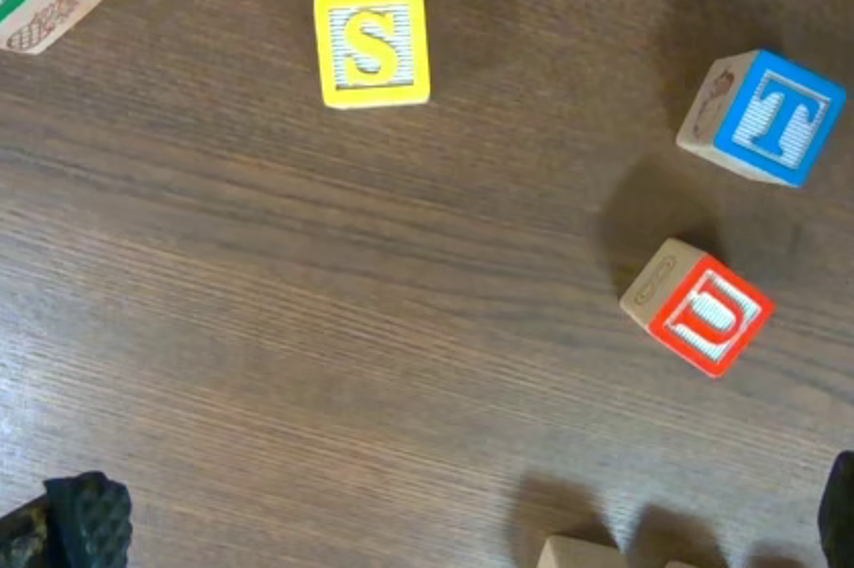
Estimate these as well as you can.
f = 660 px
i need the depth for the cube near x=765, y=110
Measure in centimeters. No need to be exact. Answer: 19
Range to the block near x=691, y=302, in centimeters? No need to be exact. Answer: 20
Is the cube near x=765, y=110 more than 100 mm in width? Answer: No
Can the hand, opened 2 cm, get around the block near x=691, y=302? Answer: No
